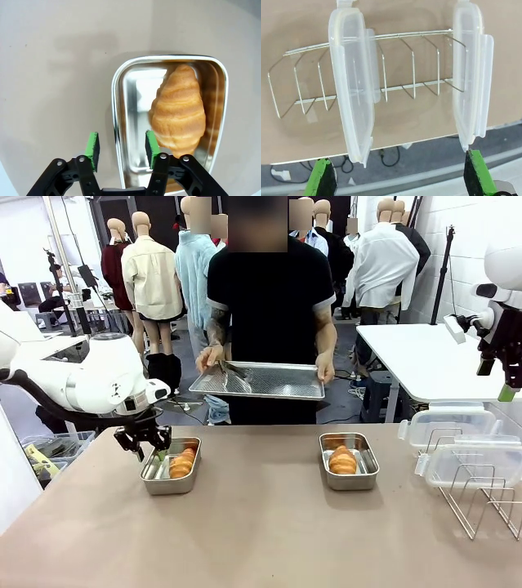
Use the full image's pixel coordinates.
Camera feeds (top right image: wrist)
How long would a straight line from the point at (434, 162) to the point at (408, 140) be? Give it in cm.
approximately 128.5 centimeters
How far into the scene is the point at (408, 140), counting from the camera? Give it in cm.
approximately 44.5 centimeters
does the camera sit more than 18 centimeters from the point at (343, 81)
yes
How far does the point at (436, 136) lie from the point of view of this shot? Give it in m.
approximately 0.451 meters
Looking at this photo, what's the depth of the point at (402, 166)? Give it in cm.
approximately 160.2 centimeters
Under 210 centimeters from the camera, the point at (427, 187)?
yes
